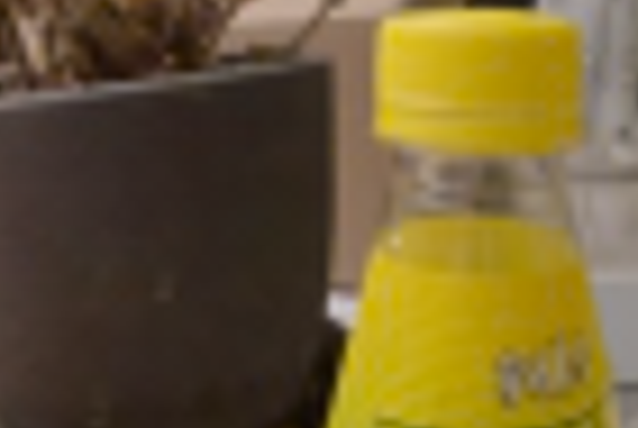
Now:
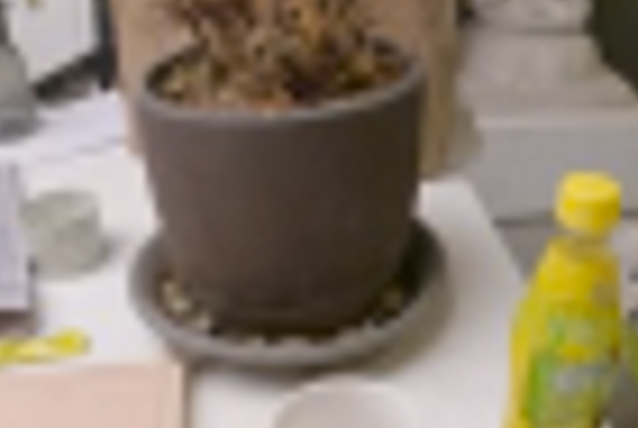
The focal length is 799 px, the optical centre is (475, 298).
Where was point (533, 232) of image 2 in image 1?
hidden
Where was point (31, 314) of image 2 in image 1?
out of view
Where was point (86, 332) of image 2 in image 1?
out of view
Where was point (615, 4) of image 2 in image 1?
out of view
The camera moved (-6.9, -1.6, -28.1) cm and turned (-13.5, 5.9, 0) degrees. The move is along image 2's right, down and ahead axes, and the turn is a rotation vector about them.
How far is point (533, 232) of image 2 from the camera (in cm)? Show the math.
In image 1: hidden, so can't triangulate
Estimated depth: about 239.9 cm
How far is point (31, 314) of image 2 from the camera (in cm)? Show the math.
In image 1: out of view, so can't triangulate
Estimated depth: about 64.0 cm
